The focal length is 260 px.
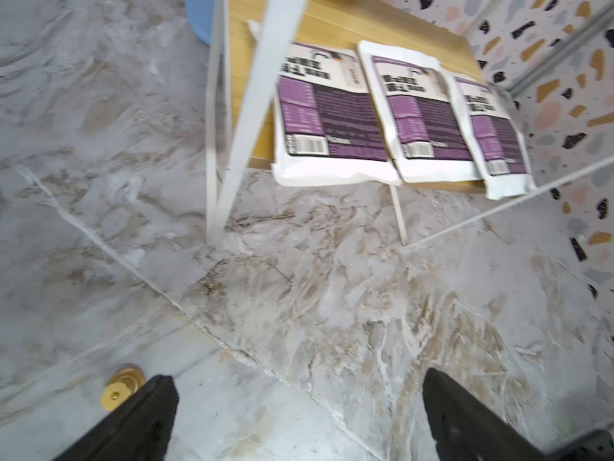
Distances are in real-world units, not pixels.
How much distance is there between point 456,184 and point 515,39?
667mm

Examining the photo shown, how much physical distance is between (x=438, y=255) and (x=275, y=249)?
27.1 cm

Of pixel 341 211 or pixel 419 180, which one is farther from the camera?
pixel 341 211

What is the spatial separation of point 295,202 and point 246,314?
150 mm

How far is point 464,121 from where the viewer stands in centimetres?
24.0

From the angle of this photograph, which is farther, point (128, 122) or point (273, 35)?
point (128, 122)

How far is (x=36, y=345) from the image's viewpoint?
20.8 cm

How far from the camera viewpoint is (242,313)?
0.28 metres

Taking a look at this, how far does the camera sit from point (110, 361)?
223 millimetres

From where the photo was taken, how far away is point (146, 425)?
0.238ft

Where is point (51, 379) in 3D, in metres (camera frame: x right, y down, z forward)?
(-0.213, 0.116, 0.204)

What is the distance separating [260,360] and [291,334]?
0.138ft

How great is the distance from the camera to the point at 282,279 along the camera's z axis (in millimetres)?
309

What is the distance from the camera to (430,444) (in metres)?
0.31

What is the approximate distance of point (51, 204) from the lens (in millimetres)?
245

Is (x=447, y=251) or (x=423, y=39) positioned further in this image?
(x=447, y=251)

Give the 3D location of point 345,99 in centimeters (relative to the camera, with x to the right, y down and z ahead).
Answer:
(2.8, -9.0, 19.5)
